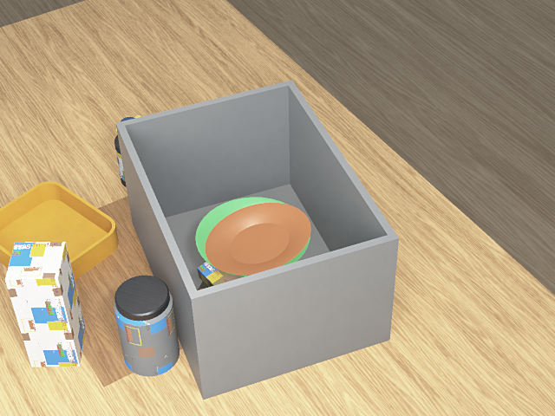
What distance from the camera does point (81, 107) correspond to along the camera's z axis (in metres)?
1.974

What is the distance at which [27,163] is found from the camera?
1852mm

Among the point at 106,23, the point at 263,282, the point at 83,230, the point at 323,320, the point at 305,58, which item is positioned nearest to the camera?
the point at 263,282

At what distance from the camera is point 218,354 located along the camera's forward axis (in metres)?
1.399

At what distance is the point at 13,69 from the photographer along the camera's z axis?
2072 mm

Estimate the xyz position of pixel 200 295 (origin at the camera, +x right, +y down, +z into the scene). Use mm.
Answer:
(-100, 115, 1308)

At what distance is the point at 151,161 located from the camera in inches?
64.59

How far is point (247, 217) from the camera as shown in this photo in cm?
159.2

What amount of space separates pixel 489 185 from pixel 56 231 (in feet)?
5.731

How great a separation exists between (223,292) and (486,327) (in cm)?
46.0

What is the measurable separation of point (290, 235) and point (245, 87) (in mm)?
554

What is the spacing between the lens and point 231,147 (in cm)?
168.4

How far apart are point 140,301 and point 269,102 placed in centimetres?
42.9

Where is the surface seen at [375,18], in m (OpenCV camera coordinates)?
(0.376, -0.724, 3.820)

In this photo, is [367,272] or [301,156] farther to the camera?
[301,156]

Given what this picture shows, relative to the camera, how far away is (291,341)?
1.442 metres

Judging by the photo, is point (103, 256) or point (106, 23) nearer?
point (103, 256)
